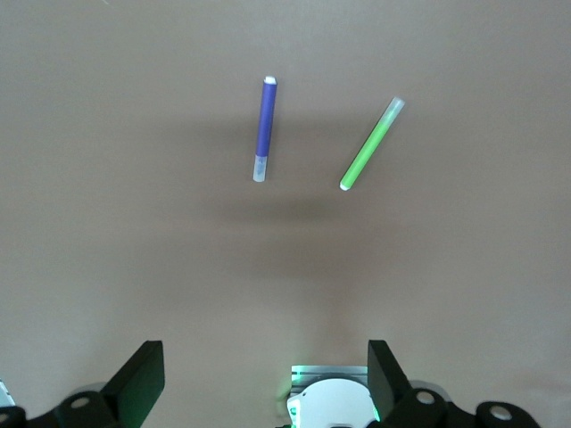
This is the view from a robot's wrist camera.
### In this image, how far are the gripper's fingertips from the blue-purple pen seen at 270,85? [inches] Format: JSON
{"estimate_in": 13.0}

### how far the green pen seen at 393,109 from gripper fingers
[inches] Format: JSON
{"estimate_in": 13.9}

